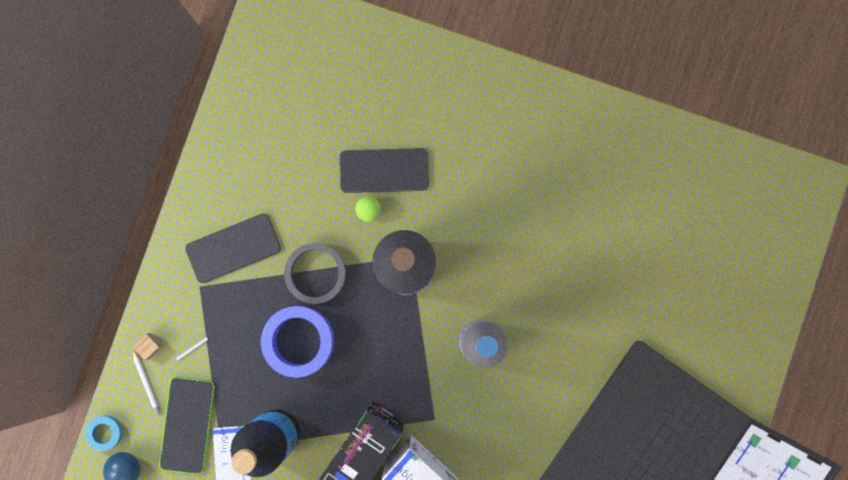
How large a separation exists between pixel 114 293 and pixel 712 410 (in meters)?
1.442

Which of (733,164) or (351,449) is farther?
(733,164)

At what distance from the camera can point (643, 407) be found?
162.3cm

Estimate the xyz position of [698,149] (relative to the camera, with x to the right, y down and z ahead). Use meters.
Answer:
(0.443, -0.146, 1.661)

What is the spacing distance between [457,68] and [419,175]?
18.6 centimetres

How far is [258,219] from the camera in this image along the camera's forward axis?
164.5 centimetres

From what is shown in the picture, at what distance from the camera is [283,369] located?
1.590m

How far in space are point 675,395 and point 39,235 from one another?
1.169 meters

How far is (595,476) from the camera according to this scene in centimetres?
161.6

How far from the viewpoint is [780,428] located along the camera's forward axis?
2.411 meters

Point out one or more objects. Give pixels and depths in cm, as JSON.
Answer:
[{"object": "block", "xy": [147, 346], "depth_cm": 161.1}, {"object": "phone", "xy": [233, 248], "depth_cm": 164.2}]

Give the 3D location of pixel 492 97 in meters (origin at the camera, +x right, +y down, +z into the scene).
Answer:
(0.111, -0.231, 1.666)

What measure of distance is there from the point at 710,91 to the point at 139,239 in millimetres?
1406

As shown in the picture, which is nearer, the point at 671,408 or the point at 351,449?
the point at 351,449

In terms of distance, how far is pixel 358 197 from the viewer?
5.432 ft

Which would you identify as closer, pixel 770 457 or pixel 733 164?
pixel 770 457

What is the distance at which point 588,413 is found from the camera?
5.322 feet

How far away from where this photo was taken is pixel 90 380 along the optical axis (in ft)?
7.930
